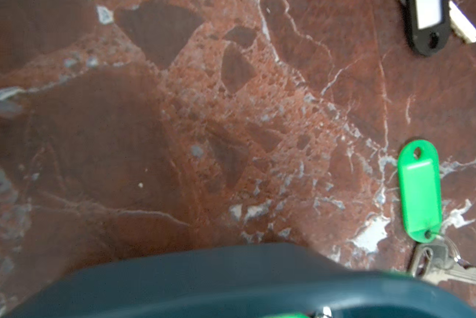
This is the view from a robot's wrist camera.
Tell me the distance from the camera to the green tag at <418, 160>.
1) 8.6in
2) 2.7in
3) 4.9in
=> 3)
